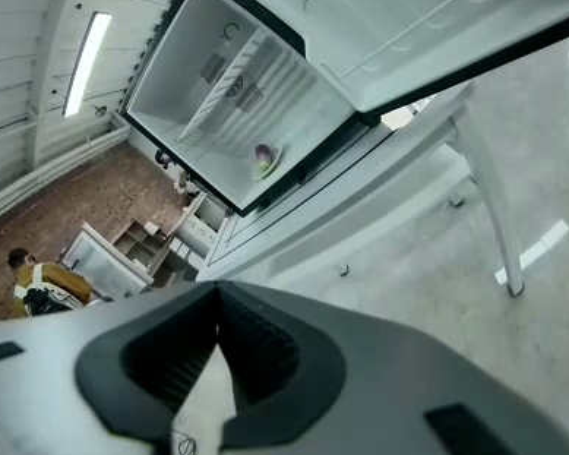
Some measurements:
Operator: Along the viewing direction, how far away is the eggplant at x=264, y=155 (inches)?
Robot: The estimated depth of the eggplant at x=264, y=155 from the camera is 23.6 inches.
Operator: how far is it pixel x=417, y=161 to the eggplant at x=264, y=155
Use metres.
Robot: In the real scene, pixel x=417, y=161 and the eggplant at x=264, y=155 are separated by 0.381 metres, point to point.
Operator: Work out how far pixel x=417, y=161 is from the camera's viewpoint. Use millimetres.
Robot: In this image, the depth of pixel x=417, y=161 is roughly 378 millimetres.
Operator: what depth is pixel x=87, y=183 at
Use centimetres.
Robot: Relative to the camera, pixel x=87, y=183 sits at a depth of 236.7 centimetres.
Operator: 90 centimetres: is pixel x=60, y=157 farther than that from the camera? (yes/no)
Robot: yes
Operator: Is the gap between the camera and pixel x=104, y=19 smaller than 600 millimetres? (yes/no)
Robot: no
